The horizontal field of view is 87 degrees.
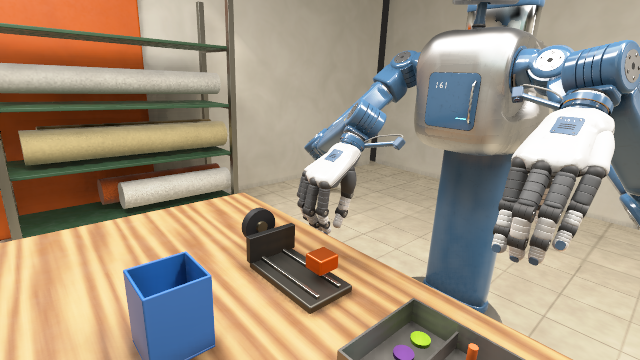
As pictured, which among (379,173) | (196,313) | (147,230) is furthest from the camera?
(379,173)

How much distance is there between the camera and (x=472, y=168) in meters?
1.371

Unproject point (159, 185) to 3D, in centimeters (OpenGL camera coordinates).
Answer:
(-123.7, -4.2, -262.8)

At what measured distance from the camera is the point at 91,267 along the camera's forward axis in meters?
0.775

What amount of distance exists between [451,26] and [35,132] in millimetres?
4333

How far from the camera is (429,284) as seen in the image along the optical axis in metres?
1.624

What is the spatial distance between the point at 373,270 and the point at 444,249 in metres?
0.839

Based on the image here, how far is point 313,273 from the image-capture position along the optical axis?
75.6cm

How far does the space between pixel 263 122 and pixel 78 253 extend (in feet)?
10.430

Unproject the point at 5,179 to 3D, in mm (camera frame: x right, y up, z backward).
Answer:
(-1808, 3, -1960)

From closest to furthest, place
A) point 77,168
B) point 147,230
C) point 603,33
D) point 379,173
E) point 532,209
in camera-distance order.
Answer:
1. point 532,209
2. point 147,230
3. point 77,168
4. point 603,33
5. point 379,173

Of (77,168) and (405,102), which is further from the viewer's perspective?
(405,102)

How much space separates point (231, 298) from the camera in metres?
0.688

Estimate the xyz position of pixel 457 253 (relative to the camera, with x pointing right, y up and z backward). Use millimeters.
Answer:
(598, -320, -1482)

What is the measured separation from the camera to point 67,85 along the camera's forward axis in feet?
7.246

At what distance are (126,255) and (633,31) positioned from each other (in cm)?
425.1

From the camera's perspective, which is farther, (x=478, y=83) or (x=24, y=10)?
(x=24, y=10)

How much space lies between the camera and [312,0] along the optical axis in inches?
155.69

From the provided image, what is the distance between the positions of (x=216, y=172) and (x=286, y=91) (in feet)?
5.000

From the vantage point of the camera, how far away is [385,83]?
1.296m

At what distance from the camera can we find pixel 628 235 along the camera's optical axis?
311.4cm

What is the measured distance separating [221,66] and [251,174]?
121.7cm

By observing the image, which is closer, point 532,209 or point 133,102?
point 532,209
